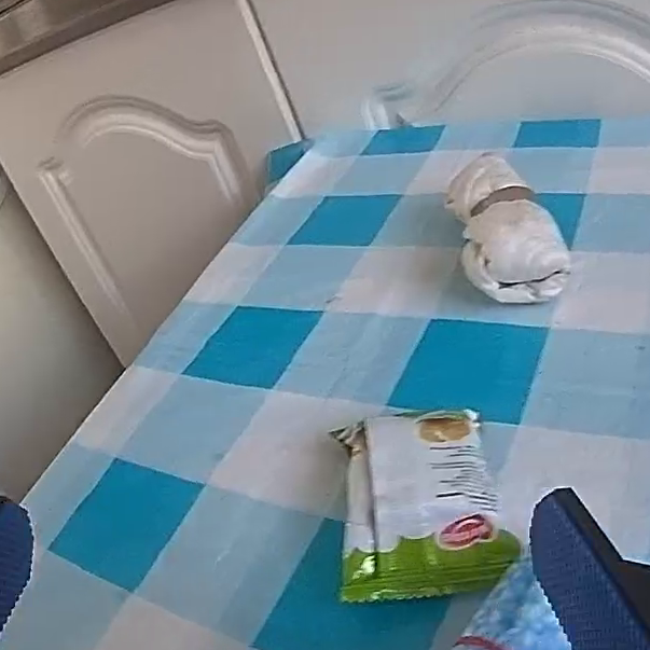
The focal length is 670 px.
[INFO] width of the green-and-white wrapper in scene: 4.9cm.
[INFO] farther object (the white crumpled wad | the green-and-white wrapper): The white crumpled wad.
